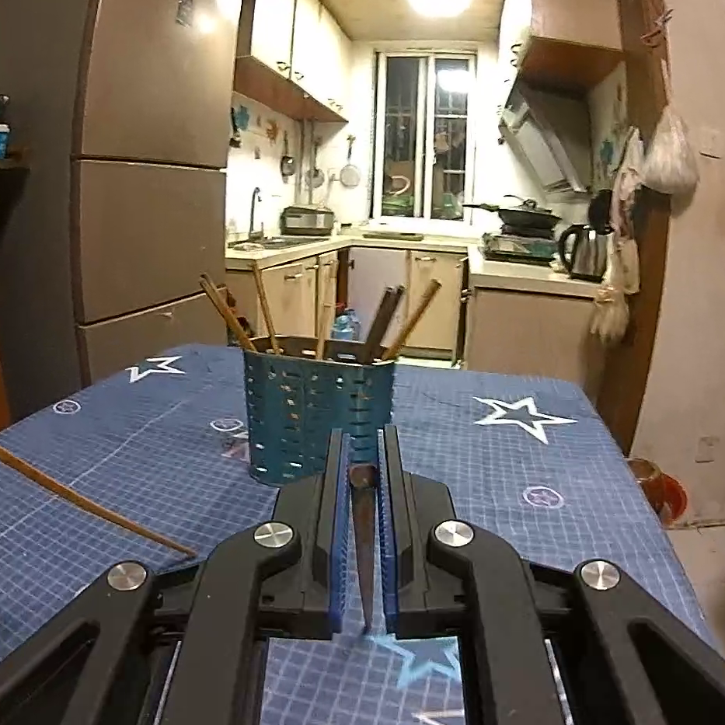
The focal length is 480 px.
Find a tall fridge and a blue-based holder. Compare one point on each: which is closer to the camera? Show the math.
Tall fridge: at (109, 47), depth ≈ 80.4 cm
Blue-based holder: at (298, 397), depth ≈ 43.8 cm
Depths: 43.8 < 80.4
Closer: blue-based holder
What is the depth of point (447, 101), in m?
3.408
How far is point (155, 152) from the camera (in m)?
1.025
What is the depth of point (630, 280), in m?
1.303
